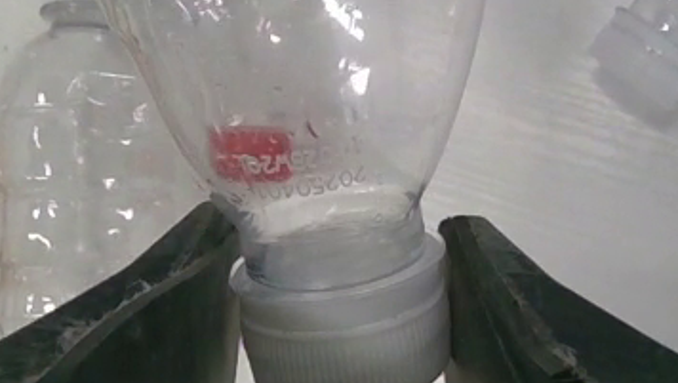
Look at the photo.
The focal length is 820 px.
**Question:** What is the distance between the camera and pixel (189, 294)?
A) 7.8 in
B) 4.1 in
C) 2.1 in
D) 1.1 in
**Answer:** B) 4.1 in

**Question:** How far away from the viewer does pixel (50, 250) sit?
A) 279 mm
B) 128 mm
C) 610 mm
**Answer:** A) 279 mm

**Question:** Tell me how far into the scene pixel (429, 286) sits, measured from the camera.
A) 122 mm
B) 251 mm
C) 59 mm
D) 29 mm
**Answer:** A) 122 mm

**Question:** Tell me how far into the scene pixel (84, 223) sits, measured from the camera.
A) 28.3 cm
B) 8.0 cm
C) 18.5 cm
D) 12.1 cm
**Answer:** A) 28.3 cm

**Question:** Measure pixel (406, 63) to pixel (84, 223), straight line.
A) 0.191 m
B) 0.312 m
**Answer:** A) 0.191 m

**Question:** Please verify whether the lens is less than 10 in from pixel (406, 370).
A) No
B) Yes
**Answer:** B) Yes

